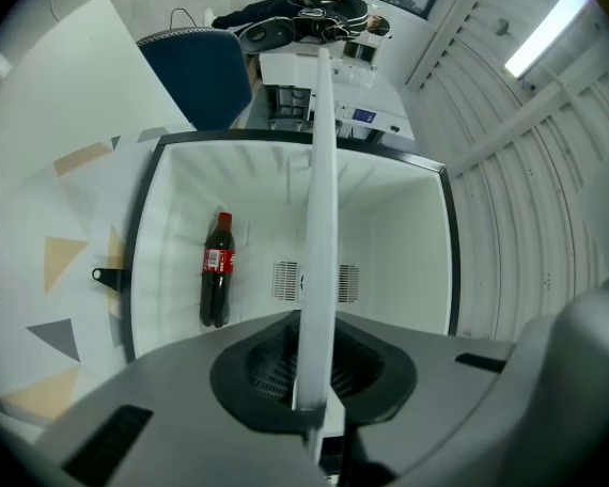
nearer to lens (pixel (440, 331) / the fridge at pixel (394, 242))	pixel (440, 331)
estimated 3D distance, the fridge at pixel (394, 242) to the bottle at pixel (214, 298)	36.6 centimeters
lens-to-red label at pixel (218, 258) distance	29.0 centimeters
